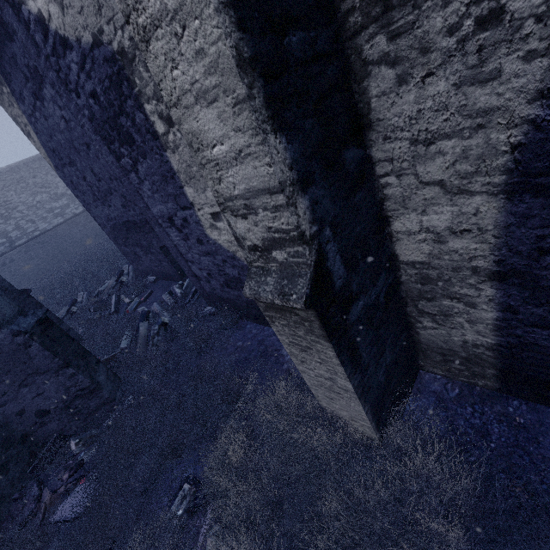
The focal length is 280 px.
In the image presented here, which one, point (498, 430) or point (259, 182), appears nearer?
point (259, 182)

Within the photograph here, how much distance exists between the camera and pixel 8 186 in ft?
82.4

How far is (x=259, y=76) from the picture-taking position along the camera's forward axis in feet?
4.29

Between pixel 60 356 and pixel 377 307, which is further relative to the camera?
pixel 60 356

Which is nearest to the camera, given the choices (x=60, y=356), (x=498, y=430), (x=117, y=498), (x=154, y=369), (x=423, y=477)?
(x=423, y=477)

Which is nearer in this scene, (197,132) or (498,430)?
(197,132)

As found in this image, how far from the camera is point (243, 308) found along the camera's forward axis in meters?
5.50

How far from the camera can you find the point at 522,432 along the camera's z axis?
101 inches

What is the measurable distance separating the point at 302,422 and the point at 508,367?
2185 millimetres

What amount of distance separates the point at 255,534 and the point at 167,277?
8179mm

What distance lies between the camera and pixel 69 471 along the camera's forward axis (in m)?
4.18

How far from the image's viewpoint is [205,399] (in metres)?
4.21

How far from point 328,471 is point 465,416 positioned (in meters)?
1.53

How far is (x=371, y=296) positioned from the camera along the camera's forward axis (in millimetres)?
2354

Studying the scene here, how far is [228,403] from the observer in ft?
13.1

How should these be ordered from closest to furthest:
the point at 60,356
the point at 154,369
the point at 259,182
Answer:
the point at 259,182
the point at 60,356
the point at 154,369

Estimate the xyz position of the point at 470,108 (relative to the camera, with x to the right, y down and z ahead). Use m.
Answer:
(1.15, -0.97, 1.61)

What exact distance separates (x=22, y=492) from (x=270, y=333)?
4391 mm

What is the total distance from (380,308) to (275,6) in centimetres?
220

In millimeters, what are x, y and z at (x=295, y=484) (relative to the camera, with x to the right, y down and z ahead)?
(201, 2085, 2740)

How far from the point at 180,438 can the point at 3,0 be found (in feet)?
20.7

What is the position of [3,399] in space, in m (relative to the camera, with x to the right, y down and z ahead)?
(-4.11, 1.88, 4.16)

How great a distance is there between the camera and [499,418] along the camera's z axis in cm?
272
